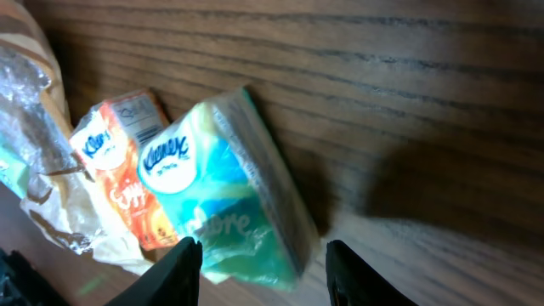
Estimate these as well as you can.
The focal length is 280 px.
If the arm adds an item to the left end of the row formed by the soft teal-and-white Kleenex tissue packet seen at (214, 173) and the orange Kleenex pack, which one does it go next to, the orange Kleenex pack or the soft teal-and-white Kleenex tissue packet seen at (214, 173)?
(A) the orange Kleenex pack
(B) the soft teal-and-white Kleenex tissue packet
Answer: (A) the orange Kleenex pack
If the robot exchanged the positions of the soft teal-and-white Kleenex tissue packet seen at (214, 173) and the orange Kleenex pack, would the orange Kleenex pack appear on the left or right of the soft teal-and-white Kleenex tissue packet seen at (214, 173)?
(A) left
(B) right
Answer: (B) right
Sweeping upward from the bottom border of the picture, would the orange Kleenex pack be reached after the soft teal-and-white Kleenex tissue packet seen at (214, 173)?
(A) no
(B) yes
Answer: (B) yes
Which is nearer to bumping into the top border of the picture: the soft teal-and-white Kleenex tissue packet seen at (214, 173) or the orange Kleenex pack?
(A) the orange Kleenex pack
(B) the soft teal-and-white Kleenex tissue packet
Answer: (A) the orange Kleenex pack
